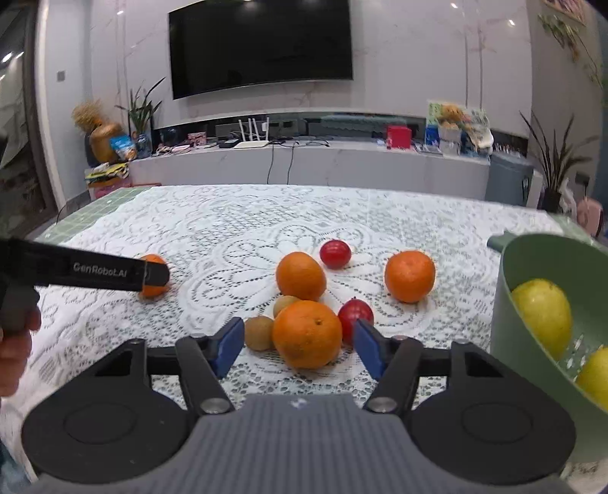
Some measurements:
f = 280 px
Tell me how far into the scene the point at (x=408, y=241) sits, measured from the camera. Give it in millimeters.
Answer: Maybe 341 mm.
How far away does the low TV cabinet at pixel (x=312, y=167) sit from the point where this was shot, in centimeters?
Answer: Maybe 153.9 cm.
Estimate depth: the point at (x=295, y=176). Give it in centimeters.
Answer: Roughly 159.1 cm from the viewpoint.
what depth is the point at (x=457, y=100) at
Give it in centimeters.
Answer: Approximately 134.8 cm.
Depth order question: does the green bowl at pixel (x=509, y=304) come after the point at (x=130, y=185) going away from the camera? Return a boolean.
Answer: false
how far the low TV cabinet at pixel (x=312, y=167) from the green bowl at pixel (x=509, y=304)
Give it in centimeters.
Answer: 151.4 cm or so.
